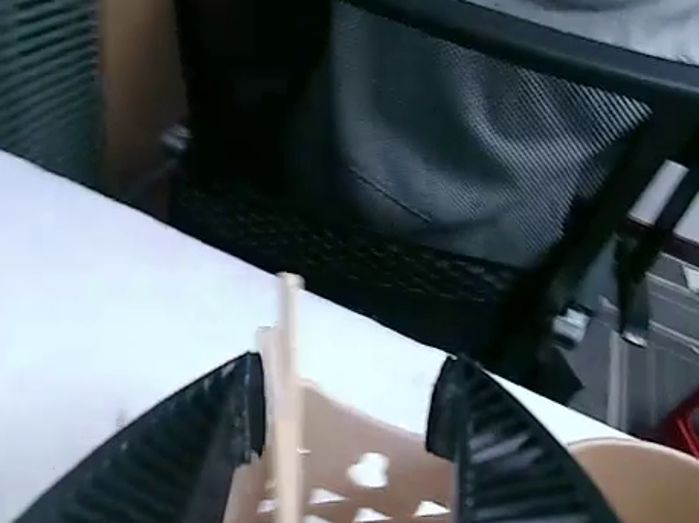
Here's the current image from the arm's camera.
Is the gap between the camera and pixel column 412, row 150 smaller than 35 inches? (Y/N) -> Y
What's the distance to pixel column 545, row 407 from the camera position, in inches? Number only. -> 17.3
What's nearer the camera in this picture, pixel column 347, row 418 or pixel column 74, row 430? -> pixel column 347, row 418
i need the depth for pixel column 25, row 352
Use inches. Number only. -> 14.8
